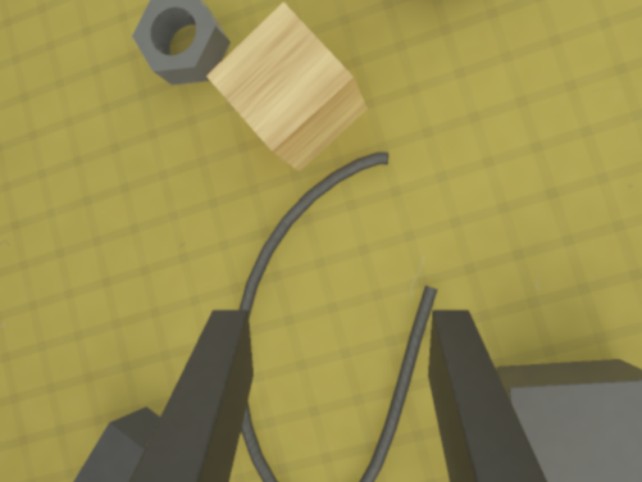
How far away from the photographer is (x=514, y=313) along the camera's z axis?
0.857ft

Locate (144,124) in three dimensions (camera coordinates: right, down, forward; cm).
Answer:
(-9.4, -6.2, 30.7)

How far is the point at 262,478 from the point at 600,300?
0.178 metres

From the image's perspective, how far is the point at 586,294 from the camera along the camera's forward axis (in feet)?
0.837

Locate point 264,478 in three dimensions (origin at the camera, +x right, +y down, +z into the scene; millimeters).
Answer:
(-27, 114, 274)

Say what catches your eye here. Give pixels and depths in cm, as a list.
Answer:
- block (601, 441): 20.2 cm
- nut (168, 24): 29.8 cm
- cube (115, 457): 26.2 cm

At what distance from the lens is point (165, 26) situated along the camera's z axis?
0.297m

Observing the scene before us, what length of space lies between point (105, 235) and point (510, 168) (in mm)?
210

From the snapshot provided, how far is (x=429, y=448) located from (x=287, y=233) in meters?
0.122

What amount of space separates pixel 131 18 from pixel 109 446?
22.0 centimetres

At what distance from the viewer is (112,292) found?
0.305 metres

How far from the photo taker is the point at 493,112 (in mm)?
269

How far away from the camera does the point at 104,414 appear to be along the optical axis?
0.301 m

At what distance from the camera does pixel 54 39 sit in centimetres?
32.2

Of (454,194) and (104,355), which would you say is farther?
(104,355)

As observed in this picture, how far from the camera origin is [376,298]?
0.275 metres
